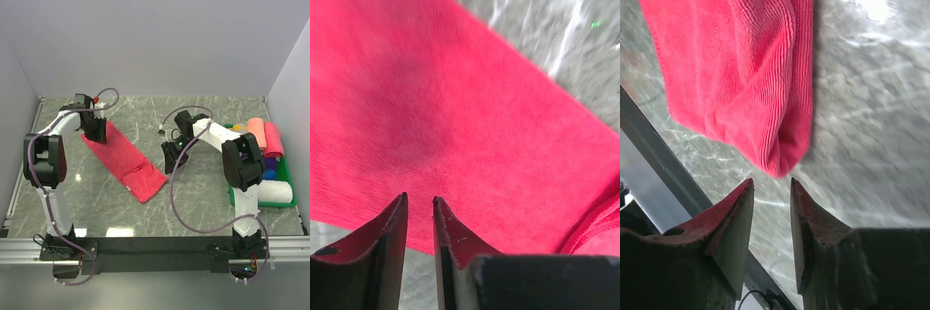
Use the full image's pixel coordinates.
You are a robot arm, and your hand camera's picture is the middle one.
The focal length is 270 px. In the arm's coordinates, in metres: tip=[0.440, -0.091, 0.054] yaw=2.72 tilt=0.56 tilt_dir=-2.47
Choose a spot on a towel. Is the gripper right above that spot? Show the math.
Towel: pixel (418, 104)
Where the gripper would land: (406, 174)
Offset right in the picture ≈ 0.008 m
Offset up in the picture ≈ 0.046 m
Picture right, in the arm's axes = (cos(yaw), sin(yaw)) = (cos(2.72), sin(2.72)) = (-0.912, 0.409)
Picture up, in the arm's axes = (-sin(yaw), cos(yaw)) = (-0.409, -0.912)
Move = offset right * picture right + offset up * picture up = 0.008 * (-0.912, 0.409) + 0.046 * (-0.409, -0.912) = (-0.026, -0.039) m
Target = tip + move = (0.440, -0.091) + (-0.026, -0.039) = (0.414, -0.130) m
Length of the move = sqrt((-0.026)^2 + (-0.039)^2) = 0.047 m
Lined up (within 0.02 m)? 0.047 >= 0.02, so no
